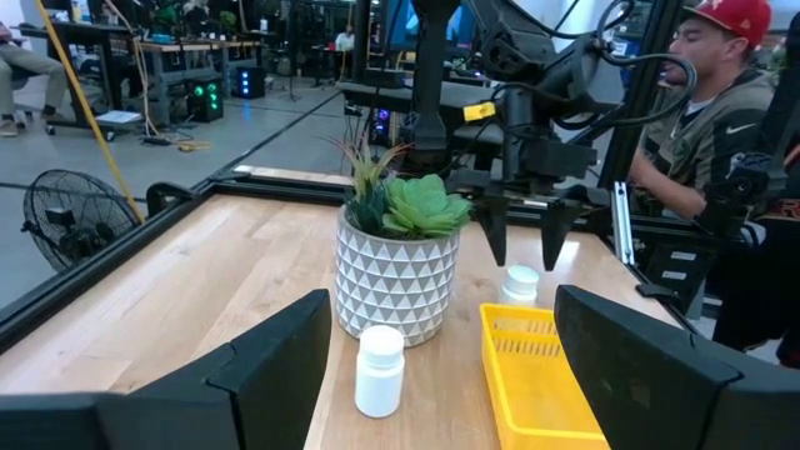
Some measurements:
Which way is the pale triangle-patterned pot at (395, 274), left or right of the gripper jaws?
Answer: left
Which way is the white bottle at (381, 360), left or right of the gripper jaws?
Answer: left
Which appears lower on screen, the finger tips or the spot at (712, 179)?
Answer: the finger tips
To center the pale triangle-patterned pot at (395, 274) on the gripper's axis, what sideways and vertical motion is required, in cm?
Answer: left by 1.9; down by 11.8
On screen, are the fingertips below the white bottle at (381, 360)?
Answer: no
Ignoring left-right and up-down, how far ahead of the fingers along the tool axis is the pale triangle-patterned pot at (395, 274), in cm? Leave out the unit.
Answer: 25.3
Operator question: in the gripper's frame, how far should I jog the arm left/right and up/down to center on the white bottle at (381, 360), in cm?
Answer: left by 2.8; down by 15.4
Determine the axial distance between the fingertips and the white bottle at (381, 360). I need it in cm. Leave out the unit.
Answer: 17.1
